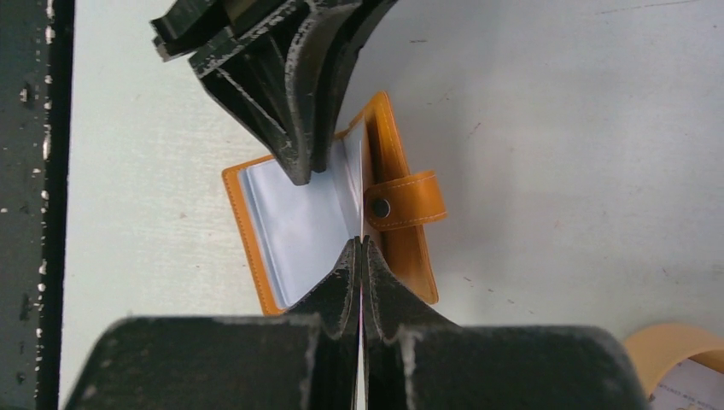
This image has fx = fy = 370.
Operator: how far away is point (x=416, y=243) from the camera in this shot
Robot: 16.5 cm
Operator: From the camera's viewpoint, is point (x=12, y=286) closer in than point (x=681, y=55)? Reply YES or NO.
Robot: NO
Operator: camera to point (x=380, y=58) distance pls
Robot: 23.6 cm
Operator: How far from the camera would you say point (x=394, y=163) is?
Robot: 16.9 cm
